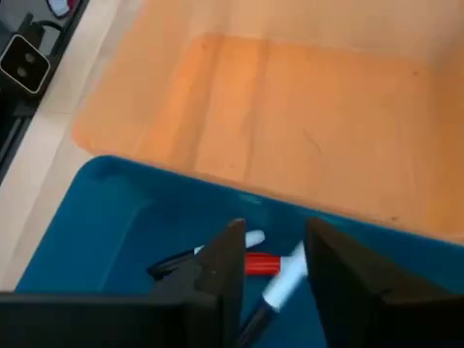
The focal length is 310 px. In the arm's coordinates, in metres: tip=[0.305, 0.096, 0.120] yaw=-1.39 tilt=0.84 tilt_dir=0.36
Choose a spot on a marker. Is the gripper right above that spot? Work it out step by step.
Marker: pixel (282, 285)
Spot straight below the gripper: (292, 278)
Error right in the picture ≈ -0.007 m
Error up in the picture ≈ -0.005 m
Picture right, in the arm's axes = (cos(yaw), sin(yaw)) = (cos(-1.39), sin(-1.39)) = (0.180, -0.984)
Picture up, in the arm's axes = (-sin(yaw), cos(yaw)) = (0.984, 0.180)
Move = error right × picture right + error up × picture up = -0.007 × (0.180, -0.984) + (-0.005) × (0.984, 0.180) = (-0.006, 0.006) m
Goal = tip + move = (0.305, 0.096) + (-0.006, 0.006) = (0.299, 0.102) m
Length of the move = √((-0.006)² + 0.006²) = 0.008 m
Lined up (within 0.02 m)? 0.008 < 0.02, so yes
